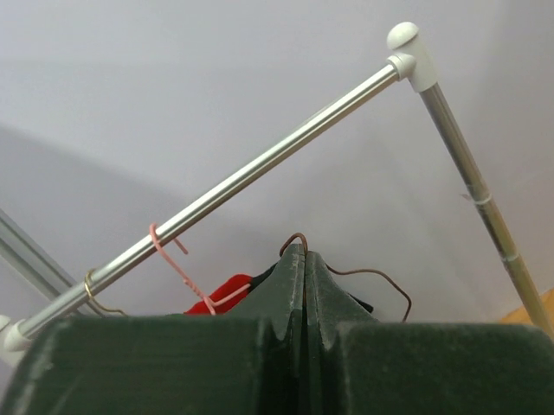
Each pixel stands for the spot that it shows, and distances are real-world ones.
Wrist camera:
If I drew a straight line from the spot at (0, 139) to the spot at (120, 93), how long would it be?
182 millimetres.

Distance from the spot at (275, 172) to the spot at (102, 218)?
273 millimetres.

What's the distance between the spot at (51, 156) and the spot at (157, 170)?
147 millimetres.

Depth estimate for the spot at (0, 139), please.
552 millimetres.

Of the two, the spot at (273, 162) and the spot at (51, 156), which is closest to the camera?
The spot at (273, 162).

